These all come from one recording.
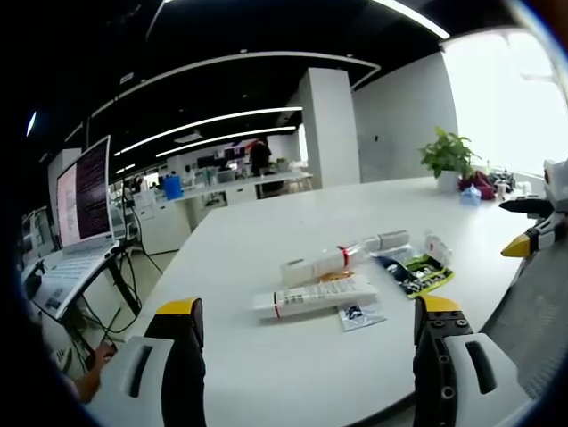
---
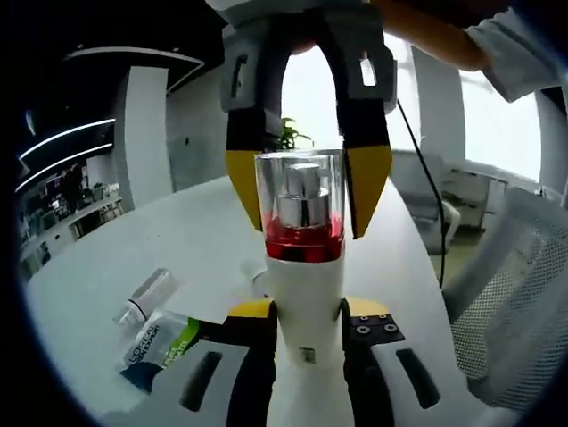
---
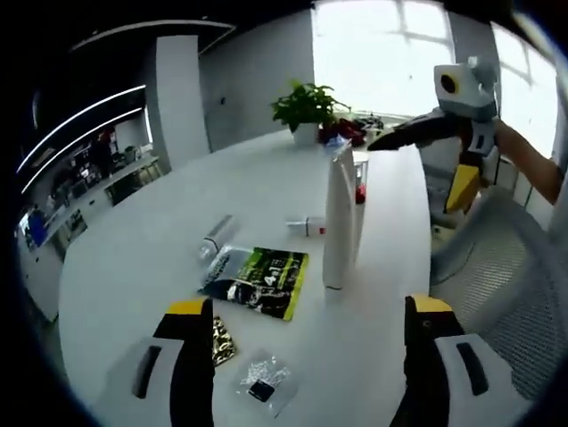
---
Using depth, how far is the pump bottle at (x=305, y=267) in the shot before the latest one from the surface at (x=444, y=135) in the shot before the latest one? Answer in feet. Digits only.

8.1

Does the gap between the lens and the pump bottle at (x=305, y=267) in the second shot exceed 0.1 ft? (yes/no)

Yes.

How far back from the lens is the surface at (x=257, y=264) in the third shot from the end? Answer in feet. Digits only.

1.4

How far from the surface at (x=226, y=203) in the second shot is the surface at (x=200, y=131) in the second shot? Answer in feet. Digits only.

8.2

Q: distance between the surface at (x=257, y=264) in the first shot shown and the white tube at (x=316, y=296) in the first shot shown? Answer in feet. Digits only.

0.7

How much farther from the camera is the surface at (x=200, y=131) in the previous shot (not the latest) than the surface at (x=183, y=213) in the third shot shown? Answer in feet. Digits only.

6.7

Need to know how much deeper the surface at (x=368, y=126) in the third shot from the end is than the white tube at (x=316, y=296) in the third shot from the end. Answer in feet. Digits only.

9.1

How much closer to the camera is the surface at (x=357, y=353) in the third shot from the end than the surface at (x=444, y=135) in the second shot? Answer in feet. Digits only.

4.2

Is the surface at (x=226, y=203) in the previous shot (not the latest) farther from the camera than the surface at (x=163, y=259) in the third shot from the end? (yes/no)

No.

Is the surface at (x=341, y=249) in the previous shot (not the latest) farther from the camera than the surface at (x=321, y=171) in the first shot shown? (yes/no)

No.

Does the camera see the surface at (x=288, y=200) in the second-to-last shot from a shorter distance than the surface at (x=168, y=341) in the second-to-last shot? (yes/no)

Yes.

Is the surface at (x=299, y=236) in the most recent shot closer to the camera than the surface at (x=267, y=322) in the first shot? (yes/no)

No.

